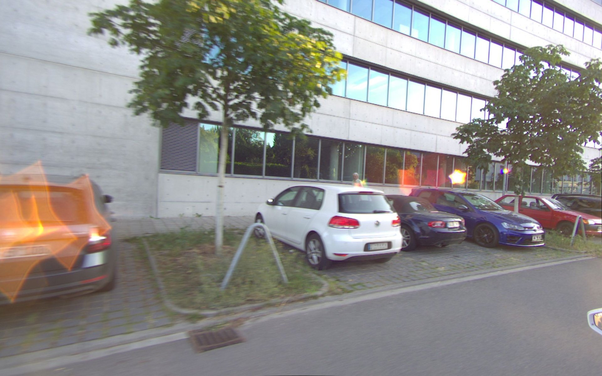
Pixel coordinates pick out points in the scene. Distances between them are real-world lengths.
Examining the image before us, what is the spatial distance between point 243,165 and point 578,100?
25.6m

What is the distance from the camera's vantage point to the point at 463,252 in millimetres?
7391

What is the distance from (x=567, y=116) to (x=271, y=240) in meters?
11.4

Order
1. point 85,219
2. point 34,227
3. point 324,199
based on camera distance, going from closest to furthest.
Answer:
point 34,227 → point 85,219 → point 324,199

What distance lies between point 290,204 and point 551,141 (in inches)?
326

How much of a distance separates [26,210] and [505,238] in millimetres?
9602

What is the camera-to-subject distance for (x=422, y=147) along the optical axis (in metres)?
15.8

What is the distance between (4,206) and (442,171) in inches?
1004

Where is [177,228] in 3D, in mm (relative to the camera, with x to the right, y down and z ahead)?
(-3236, 945, 7965)

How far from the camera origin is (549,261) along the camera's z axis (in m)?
7.08

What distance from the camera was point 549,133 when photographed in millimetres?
9397

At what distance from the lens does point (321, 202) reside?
5515mm

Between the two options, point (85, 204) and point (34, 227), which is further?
point (85, 204)

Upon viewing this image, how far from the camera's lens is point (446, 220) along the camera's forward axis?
7.19 meters

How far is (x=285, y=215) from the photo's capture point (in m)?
6.37

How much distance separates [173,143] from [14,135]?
3930 mm

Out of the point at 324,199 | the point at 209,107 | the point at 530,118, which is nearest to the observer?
the point at 209,107

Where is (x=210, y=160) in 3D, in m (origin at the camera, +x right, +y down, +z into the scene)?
(-8.71, -2.65, 28.99)

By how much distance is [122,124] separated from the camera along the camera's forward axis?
9246 millimetres

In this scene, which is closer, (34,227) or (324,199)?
(34,227)

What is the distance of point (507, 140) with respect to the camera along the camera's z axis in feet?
35.5

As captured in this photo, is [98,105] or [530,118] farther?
[530,118]

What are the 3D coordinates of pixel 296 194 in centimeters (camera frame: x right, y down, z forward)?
(-14, 8, 630)
